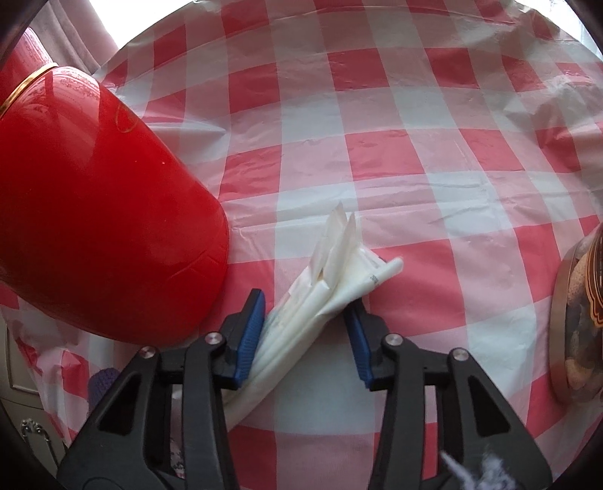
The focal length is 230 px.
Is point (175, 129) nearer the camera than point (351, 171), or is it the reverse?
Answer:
point (351, 171)
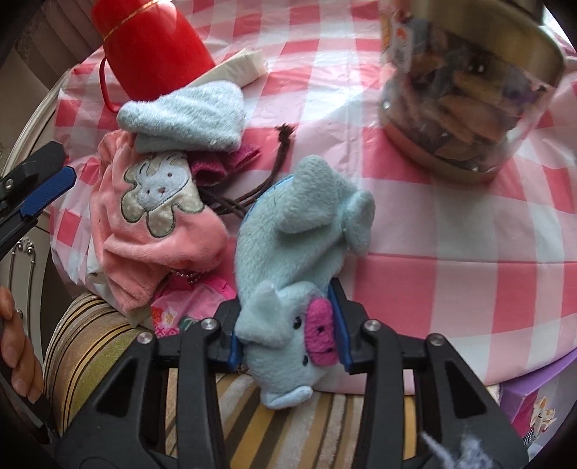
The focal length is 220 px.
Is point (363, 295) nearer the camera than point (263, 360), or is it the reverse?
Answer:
point (263, 360)
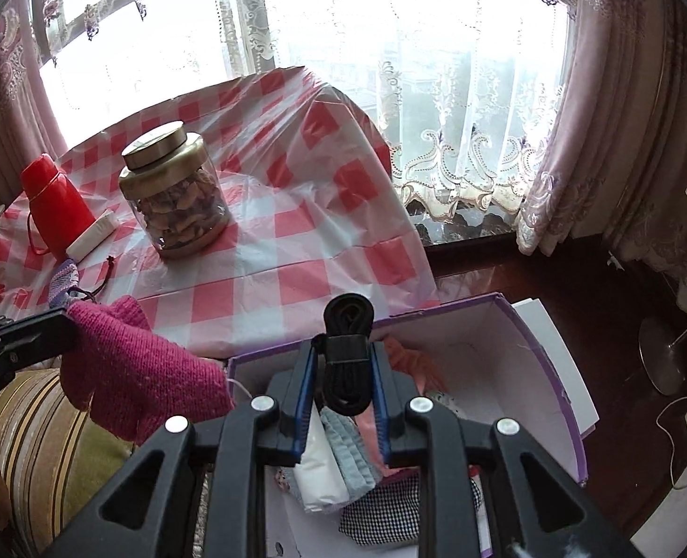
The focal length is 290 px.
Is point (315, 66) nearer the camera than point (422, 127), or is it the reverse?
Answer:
point (315, 66)
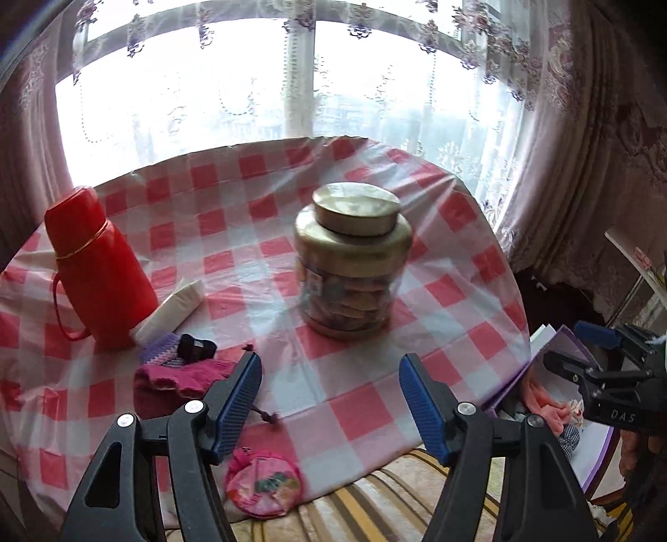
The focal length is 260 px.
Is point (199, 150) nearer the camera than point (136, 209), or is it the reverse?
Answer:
point (136, 209)
